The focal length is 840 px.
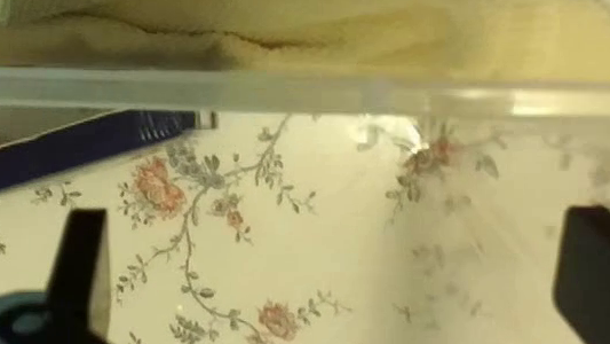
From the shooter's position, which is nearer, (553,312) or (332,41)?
(332,41)

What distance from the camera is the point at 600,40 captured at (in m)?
0.480

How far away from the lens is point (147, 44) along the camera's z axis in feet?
1.516

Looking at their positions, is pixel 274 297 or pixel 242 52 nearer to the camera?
pixel 242 52

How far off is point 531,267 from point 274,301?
154mm

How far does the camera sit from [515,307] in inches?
20.89

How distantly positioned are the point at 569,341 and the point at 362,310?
12.2 centimetres

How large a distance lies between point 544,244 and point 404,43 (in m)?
0.150

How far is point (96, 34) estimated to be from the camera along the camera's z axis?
456 millimetres

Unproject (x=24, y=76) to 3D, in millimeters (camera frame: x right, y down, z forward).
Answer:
(-80, -27, 231)

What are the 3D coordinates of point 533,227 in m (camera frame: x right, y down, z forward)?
(0.132, 0.032, 0.521)

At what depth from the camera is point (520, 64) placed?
0.473 metres

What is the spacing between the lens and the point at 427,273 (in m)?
0.529

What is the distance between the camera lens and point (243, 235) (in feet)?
1.722

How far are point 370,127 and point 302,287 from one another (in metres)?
0.108

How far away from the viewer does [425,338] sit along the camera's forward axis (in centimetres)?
53.8
